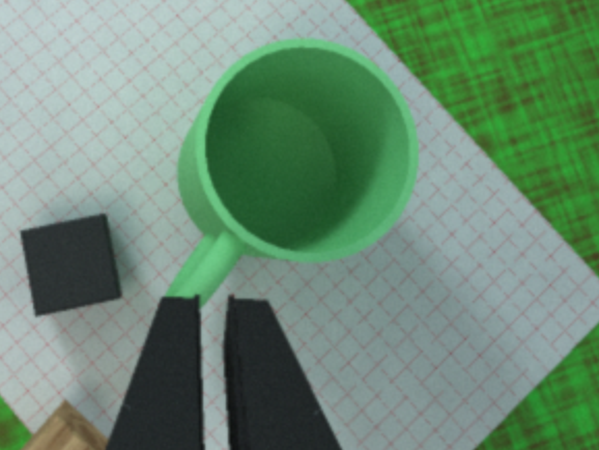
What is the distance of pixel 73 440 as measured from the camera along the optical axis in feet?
0.868

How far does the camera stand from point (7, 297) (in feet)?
0.947

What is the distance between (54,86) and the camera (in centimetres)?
29.5

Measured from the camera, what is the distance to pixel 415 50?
0.336 m

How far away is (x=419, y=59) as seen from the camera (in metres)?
0.336

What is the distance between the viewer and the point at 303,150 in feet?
1.040
